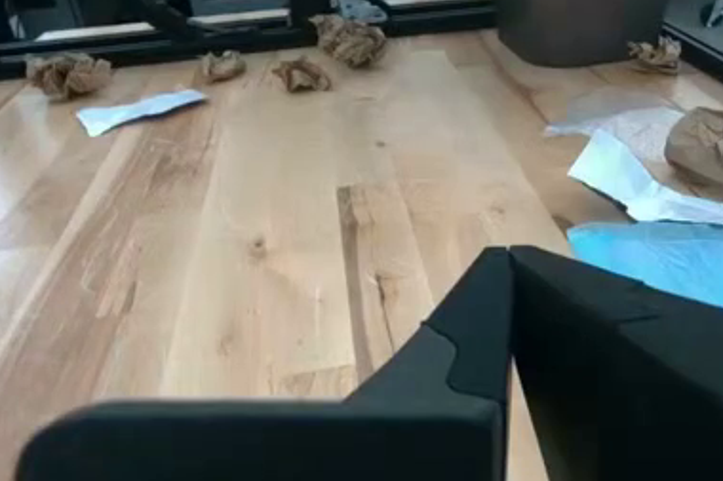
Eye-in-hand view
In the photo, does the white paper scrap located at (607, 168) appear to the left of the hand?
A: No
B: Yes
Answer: A
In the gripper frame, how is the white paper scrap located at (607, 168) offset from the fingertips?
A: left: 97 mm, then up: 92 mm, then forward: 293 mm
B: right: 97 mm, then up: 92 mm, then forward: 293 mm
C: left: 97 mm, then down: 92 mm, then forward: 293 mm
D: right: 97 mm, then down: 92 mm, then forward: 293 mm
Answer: D
